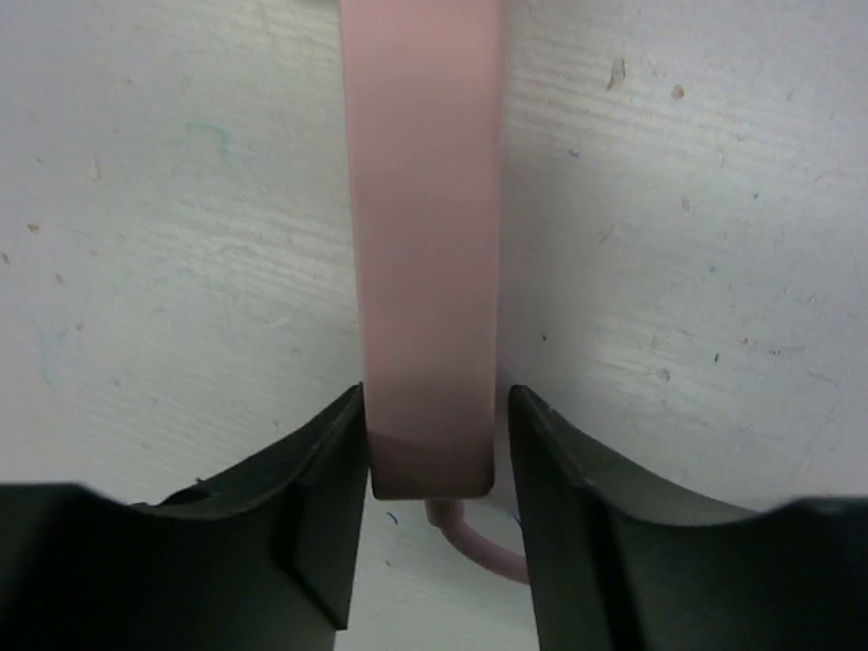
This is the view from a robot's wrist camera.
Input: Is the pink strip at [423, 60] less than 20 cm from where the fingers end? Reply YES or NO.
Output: YES.
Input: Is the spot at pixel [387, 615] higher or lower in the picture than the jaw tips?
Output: Lower.
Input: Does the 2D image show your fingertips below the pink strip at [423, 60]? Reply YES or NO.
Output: YES.
